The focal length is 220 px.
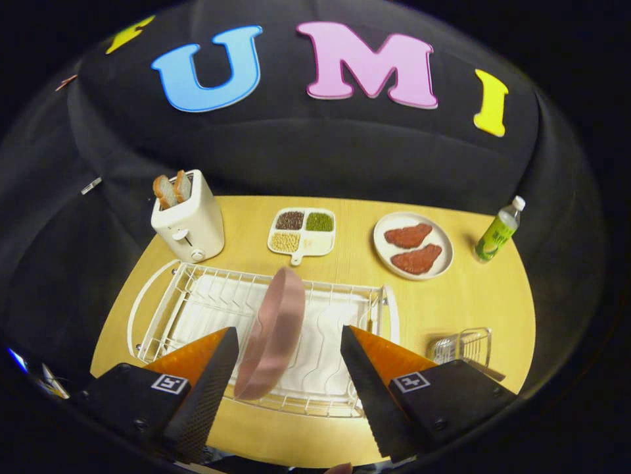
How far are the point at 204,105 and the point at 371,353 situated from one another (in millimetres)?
667

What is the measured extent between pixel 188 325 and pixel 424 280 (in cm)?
49.4

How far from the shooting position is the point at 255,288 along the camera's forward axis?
1.288 ft

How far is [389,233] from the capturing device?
1.619 feet

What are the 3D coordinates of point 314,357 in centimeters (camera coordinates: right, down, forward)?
(0.3, 22.3, 30.0)

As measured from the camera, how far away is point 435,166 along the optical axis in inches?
21.35

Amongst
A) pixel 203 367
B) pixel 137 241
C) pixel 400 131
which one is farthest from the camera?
pixel 137 241

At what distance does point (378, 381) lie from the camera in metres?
0.07

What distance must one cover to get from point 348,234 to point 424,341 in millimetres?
322

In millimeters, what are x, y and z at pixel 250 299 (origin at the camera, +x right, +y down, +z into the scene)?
(-120, 135, 374)

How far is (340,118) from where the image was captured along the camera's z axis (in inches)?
18.36

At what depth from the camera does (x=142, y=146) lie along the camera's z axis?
503 millimetres

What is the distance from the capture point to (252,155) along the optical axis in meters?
0.56

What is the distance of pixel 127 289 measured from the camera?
14.88 inches

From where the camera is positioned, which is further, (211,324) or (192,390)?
(211,324)

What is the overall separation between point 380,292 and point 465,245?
344mm

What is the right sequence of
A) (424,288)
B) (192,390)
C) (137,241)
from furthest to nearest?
(137,241), (424,288), (192,390)

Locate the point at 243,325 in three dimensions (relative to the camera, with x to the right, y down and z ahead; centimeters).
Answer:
(-12.5, 18.0, 33.7)

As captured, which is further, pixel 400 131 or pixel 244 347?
pixel 400 131

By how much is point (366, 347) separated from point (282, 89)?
58.3cm

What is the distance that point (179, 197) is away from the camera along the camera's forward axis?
1.243ft

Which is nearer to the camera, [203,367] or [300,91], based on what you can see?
[203,367]

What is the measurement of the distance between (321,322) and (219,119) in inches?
24.28
